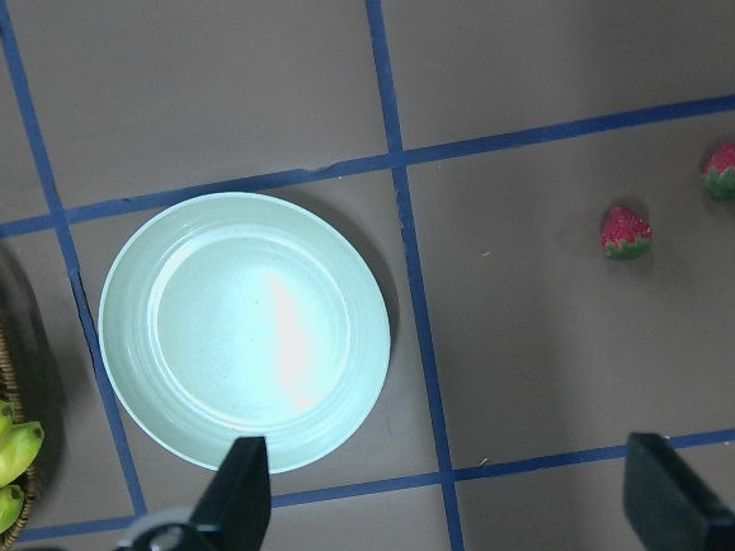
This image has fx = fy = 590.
> How far off are the gripper fingertips from the plate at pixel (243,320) in m? Digits only.
0.291
